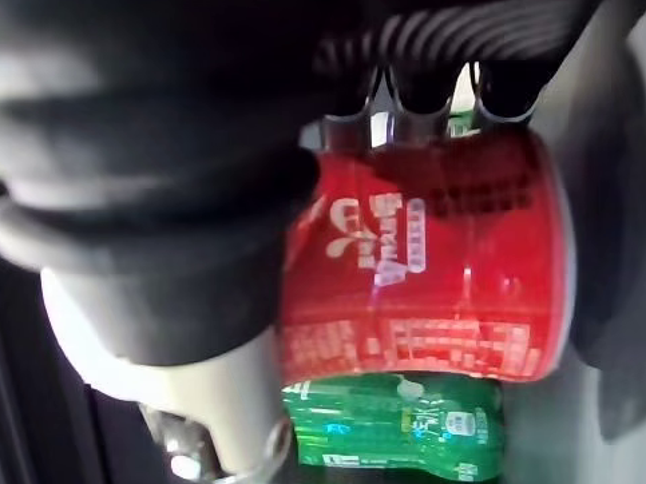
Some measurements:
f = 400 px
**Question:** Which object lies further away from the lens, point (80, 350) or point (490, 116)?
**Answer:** Point (490, 116)

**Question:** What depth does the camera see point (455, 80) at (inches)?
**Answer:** 4.0 inches

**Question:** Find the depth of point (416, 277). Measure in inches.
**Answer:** 3.3 inches

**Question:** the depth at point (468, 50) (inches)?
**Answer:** 2.8 inches

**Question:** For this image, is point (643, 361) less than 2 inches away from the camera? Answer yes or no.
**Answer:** No

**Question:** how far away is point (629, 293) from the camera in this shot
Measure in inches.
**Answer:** 3.0 inches

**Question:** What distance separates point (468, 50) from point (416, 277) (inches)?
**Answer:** 1.7 inches

